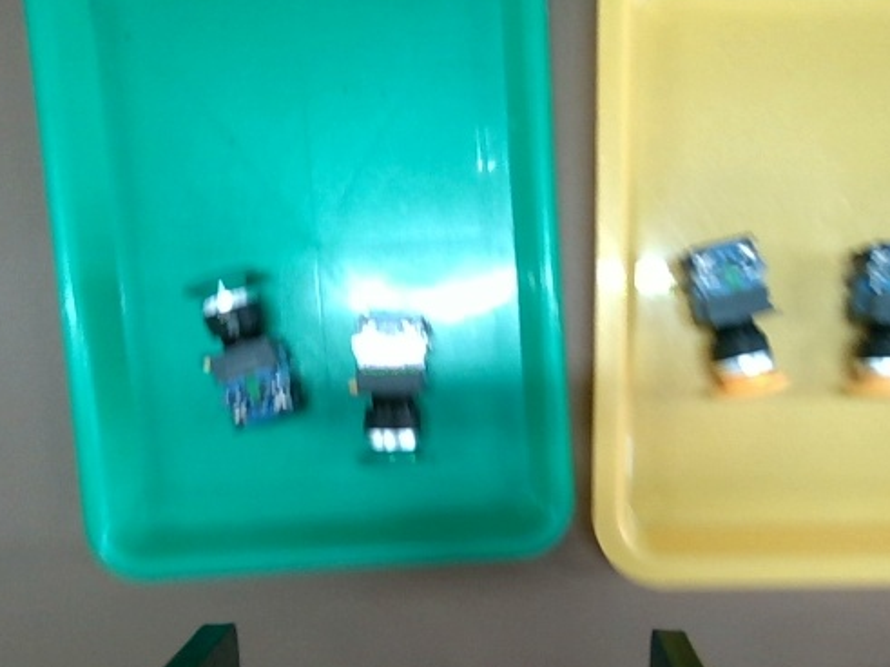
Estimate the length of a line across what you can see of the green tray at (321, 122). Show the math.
Actual size ≈ 24.7 cm
Opposite edges: (56, 268), (554, 241)
Size in pixels = √((554 - 56)² + (268 - 241)²) = 499 px
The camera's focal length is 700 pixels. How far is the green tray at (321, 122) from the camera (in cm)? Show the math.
Distance = focal length × actual size / size in pixels = 700 × 24.7 / 499 = 34.6 cm
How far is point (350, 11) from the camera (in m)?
0.36
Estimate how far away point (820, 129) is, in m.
0.37
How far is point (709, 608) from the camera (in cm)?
39.0
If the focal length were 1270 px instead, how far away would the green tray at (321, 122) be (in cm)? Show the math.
Distance = focal length × actual size / size in pixels = 1270 × 24.7 / 499 = 62.9 cm
